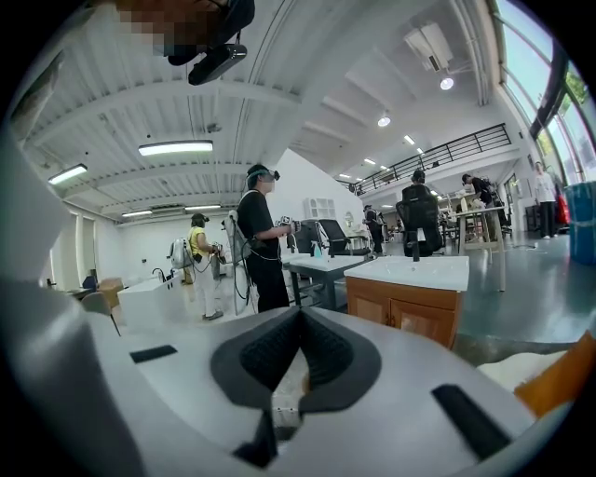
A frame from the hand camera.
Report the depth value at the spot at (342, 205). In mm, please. 4796 mm.
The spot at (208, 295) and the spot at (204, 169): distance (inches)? They're about 103.2 in apart.
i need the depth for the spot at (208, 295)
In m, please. Maybe 1.747 m.
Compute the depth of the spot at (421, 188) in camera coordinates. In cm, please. 132.7 cm.
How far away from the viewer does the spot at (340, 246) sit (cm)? Maybe 207.6 cm.
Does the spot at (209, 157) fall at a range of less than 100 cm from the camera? Nope
